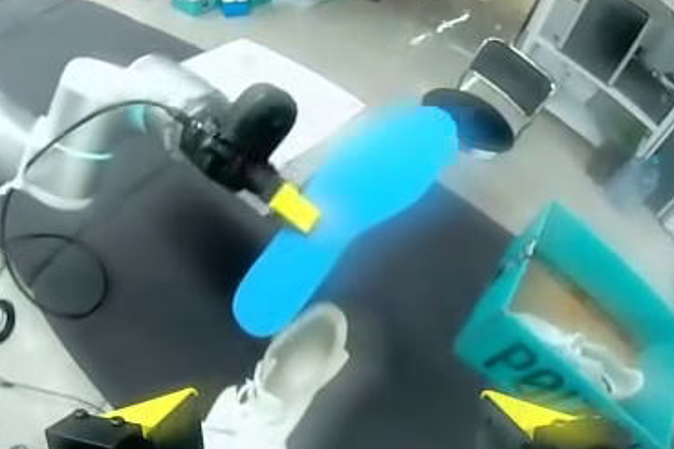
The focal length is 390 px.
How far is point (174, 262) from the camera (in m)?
0.58
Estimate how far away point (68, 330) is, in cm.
47.7
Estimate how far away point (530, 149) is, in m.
2.28
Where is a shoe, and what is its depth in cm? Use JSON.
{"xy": [250, 426], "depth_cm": 39.6}
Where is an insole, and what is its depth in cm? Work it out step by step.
Location: (383, 169)
Edge pixels: (233, 312), (442, 111)
Size in pixels = √((442 − 233)² + (312 − 111)²) = 290 px
True size ≈ 25.8 cm
Depth = focal length × true size / size in pixels = 390 × 25.8 / 290 = 34.7 cm
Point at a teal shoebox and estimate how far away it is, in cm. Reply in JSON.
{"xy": [559, 275], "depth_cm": 70.1}
